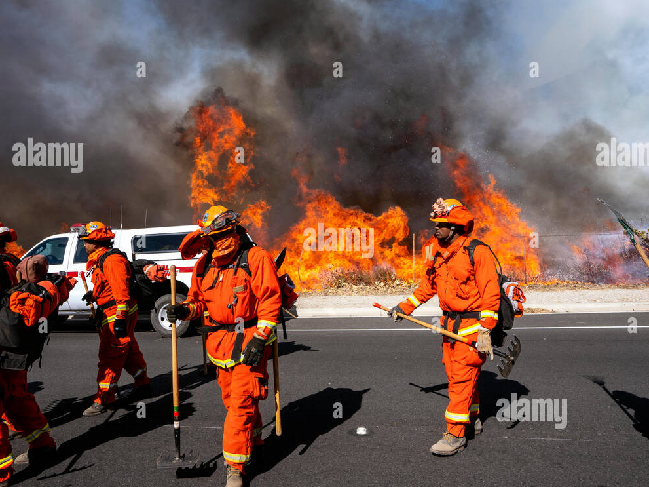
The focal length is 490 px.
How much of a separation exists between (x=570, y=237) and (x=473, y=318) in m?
15.2

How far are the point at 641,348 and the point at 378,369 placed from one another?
4.04m

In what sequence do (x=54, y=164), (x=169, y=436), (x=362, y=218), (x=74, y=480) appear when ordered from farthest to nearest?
1. (x=54, y=164)
2. (x=362, y=218)
3. (x=169, y=436)
4. (x=74, y=480)

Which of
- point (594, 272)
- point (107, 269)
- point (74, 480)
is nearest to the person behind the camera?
point (74, 480)

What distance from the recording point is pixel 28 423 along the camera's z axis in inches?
140

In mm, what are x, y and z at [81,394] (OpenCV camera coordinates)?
(-2741, 1704, 5509)

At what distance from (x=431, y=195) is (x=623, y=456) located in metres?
17.8

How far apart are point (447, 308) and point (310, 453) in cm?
157

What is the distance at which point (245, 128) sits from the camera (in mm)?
22940

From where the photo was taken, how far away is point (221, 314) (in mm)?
3284

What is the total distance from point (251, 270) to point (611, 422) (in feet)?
11.3

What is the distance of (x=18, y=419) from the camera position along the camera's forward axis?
3522 millimetres

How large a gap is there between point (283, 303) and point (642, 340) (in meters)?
6.61

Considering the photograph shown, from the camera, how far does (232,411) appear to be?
3162 millimetres

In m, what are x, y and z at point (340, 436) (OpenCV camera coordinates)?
(0.13, 1.64, 4.06)

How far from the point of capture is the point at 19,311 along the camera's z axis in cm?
326

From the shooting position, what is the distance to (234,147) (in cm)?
2278

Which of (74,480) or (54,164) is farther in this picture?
(54,164)

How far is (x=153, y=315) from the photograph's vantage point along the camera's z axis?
9.25 m

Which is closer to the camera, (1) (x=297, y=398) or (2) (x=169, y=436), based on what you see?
(2) (x=169, y=436)

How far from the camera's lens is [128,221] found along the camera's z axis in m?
24.9

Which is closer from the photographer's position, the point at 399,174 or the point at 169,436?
the point at 169,436

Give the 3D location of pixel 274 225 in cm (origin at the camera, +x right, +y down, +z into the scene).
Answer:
(-204, -70, 2003)
